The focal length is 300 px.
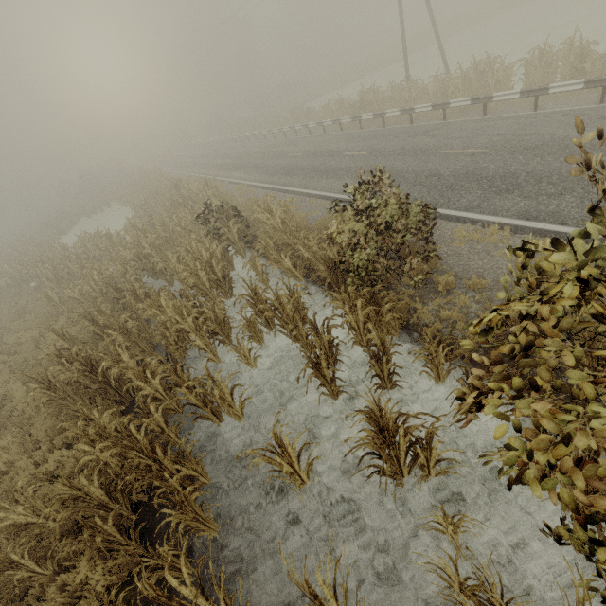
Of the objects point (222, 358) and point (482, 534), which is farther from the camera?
point (222, 358)

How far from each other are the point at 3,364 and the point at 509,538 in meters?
15.9

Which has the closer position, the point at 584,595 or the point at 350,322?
the point at 584,595

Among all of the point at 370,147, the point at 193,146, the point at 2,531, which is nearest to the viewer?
the point at 2,531

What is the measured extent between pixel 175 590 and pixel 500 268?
8155 mm

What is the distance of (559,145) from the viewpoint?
891 cm

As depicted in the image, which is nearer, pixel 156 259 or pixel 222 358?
pixel 222 358

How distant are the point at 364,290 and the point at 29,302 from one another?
1989 cm

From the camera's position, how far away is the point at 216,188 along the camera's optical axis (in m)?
16.6

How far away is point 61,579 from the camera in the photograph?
4.84 meters

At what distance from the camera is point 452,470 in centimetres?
448

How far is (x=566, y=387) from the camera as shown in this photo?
2686mm

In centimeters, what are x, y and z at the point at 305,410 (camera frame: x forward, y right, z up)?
(606, 5, -215)

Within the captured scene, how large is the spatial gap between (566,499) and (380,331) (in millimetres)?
3429

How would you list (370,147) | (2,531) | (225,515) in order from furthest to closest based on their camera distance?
(370,147) > (2,531) > (225,515)

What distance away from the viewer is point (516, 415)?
8.99 ft

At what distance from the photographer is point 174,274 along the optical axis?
11.5 m

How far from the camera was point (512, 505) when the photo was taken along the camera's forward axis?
397cm

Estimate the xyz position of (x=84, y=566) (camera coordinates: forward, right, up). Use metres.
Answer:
(4.68, -3.37, -4.07)

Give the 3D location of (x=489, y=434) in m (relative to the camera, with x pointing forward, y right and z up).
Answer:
(4.68, 2.87, -2.02)
